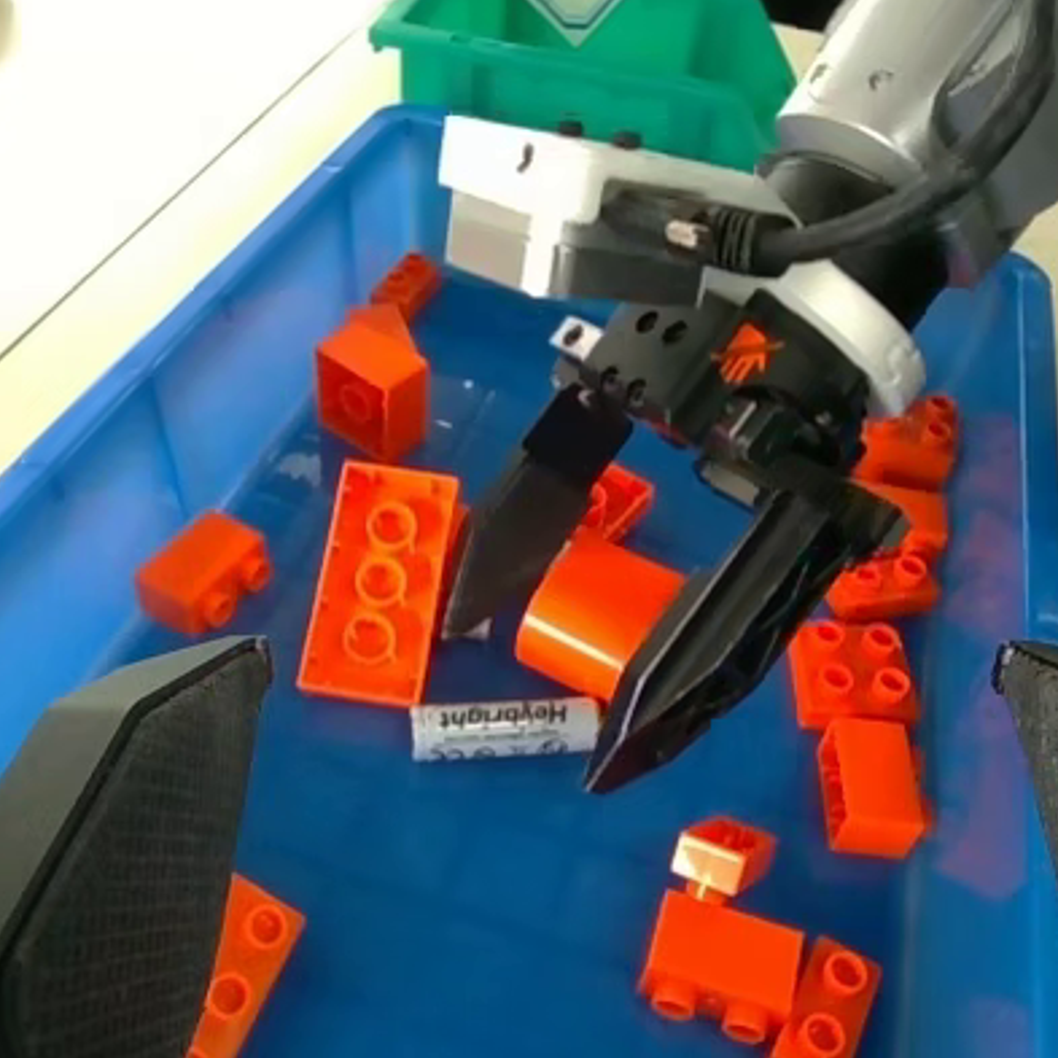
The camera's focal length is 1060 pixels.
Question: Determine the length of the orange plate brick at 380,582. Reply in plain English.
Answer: In real life, the orange plate brick at 380,582 is about 0.059 m long.

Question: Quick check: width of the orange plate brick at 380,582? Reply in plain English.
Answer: To grasp the orange plate brick at 380,582, the gripper must open about 0.030 m.

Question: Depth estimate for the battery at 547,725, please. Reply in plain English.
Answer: The distance from the camera to the battery at 547,725 comes out to 0.256 m.

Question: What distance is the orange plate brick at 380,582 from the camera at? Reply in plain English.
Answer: Relative to the camera, the orange plate brick at 380,582 sits at a depth of 0.264 m.

